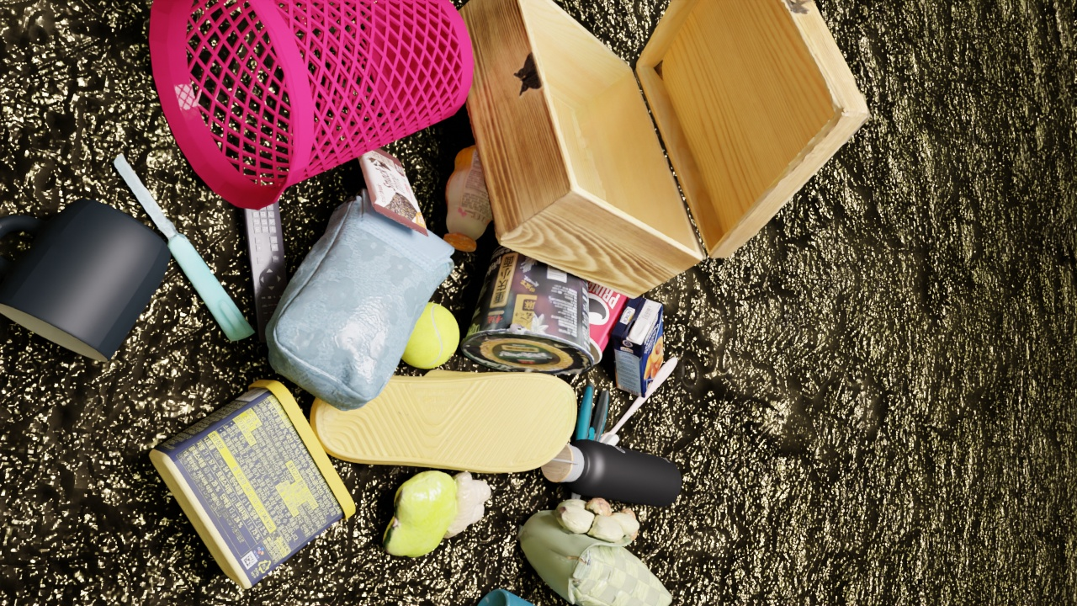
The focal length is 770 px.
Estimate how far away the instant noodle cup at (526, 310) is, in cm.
80.8
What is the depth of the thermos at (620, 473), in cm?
87.8
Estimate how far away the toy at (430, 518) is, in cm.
75.8
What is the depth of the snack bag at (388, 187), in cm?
71.4
